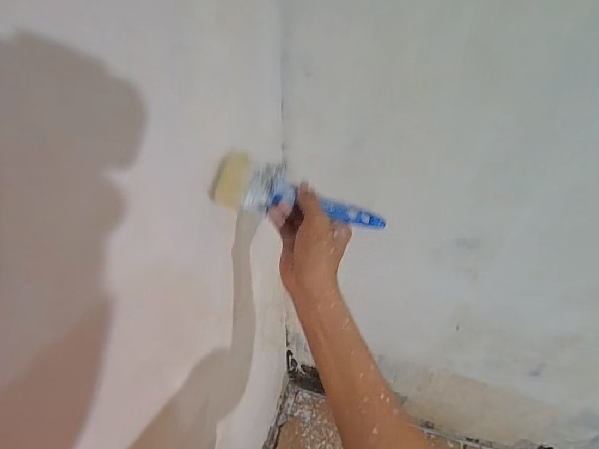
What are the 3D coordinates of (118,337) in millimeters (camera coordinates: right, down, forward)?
(-157, 98, 308)

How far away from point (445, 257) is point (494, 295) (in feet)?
0.574

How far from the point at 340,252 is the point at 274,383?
927 mm

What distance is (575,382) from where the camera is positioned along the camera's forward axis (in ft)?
2.994

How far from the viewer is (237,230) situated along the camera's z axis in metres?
0.535

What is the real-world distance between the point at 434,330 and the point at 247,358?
46.4 centimetres

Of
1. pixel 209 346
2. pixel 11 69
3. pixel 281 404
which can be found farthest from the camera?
pixel 281 404

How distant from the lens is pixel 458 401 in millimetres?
1178

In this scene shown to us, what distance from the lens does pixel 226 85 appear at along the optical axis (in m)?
0.409

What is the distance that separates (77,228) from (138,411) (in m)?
0.228

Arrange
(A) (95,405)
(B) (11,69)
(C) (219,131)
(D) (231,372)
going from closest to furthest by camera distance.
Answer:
1. (B) (11,69)
2. (A) (95,405)
3. (C) (219,131)
4. (D) (231,372)

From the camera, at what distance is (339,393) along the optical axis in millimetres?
355

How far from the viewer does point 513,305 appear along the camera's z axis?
809 millimetres

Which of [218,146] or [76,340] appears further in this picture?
[218,146]

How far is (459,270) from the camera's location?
0.739 metres

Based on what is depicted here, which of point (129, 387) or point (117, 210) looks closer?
point (117, 210)

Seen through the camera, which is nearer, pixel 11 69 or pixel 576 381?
pixel 11 69

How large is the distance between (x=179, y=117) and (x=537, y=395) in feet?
3.764

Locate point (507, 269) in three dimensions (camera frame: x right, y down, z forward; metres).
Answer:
(0.409, 0.090, 0.756)

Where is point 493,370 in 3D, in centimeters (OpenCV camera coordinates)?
(51.4, 38.9, 100.2)

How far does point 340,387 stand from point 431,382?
0.918 m

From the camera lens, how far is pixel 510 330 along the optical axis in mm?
862

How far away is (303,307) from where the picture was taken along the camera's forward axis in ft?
1.246
